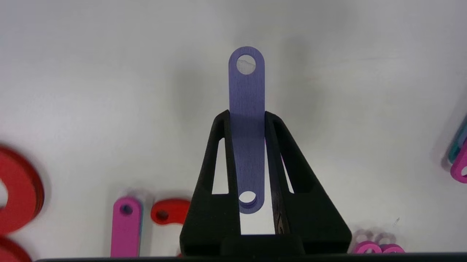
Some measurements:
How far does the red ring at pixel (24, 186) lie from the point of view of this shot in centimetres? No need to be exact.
around 17 centimeters
